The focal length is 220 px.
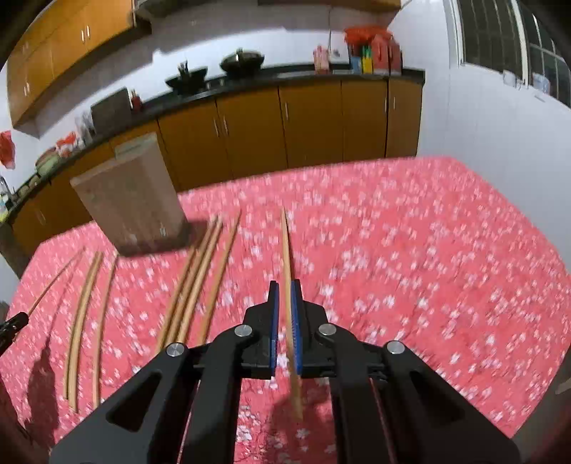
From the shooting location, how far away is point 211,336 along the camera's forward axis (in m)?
0.175

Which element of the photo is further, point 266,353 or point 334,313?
point 334,313

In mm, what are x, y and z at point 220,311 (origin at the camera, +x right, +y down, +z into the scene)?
(-62, 76, 194)

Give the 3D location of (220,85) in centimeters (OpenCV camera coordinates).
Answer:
(-40.8, -92.4, 112.1)

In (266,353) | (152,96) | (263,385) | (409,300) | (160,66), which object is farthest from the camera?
(152,96)

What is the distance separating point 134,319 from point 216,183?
1304mm

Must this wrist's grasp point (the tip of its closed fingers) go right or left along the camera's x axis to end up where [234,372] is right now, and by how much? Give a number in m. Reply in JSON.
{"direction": "left", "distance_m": 0.017}

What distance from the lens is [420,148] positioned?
1500 mm

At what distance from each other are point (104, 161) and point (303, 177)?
1440 mm

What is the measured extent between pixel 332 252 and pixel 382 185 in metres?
0.176

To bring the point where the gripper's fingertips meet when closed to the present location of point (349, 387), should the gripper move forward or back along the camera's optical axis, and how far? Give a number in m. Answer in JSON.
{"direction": "back", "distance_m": 0.080}

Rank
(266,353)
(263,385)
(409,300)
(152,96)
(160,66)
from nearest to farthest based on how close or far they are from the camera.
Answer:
(266,353)
(263,385)
(409,300)
(160,66)
(152,96)

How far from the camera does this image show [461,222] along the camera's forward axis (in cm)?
24.6

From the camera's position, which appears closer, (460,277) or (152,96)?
(460,277)

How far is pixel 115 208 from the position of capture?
21.2 cm

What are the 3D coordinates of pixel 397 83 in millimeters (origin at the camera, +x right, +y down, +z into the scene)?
(799, -1052, 1149)

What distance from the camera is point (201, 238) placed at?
27.7 cm

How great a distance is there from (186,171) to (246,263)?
126.7cm

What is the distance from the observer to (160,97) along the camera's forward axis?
130.6cm

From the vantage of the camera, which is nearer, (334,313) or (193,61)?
(334,313)

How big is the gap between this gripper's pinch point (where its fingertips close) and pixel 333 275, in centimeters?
9.7

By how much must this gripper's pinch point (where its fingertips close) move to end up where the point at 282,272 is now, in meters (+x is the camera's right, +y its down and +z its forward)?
(-0.004, 0.005, 0.095)

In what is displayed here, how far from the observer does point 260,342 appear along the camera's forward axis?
0.074 m

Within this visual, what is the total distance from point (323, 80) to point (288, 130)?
0.405 meters

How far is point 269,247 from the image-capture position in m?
0.254

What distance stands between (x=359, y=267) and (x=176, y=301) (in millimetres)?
196

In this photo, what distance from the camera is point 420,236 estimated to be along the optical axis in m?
0.237
